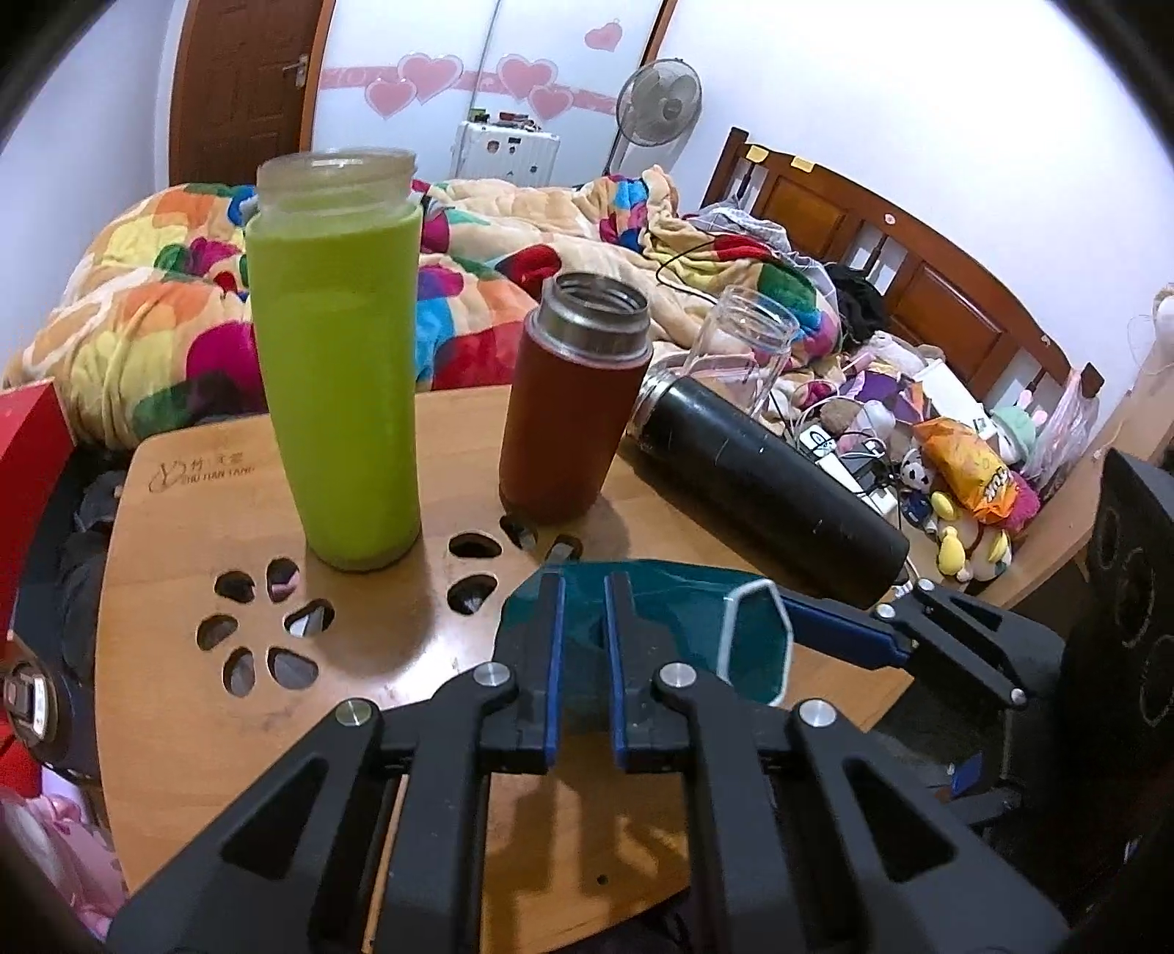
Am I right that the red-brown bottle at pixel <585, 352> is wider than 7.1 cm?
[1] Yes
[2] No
2
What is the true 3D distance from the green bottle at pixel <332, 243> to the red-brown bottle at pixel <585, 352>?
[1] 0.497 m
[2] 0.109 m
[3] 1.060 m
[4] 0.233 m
2
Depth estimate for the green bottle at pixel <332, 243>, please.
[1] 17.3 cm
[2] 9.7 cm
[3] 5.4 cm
2
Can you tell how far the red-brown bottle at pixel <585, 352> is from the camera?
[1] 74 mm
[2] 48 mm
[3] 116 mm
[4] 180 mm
4
